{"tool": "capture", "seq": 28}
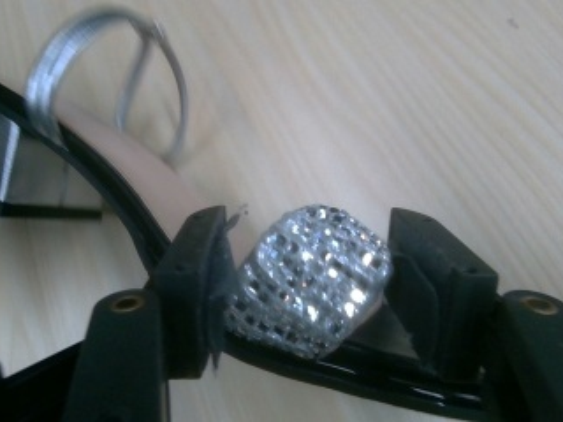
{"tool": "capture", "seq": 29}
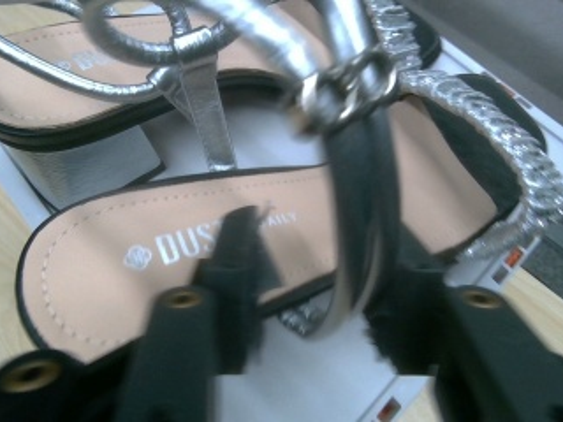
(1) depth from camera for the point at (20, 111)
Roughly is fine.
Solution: 0.13 metres
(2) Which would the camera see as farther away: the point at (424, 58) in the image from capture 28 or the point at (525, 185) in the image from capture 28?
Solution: The point at (424, 58) in the image from capture 28
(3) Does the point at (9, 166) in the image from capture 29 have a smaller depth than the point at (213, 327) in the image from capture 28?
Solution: No
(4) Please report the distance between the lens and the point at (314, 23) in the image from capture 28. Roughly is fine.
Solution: 0.25 metres
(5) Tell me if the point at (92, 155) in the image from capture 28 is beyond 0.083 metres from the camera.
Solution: Yes
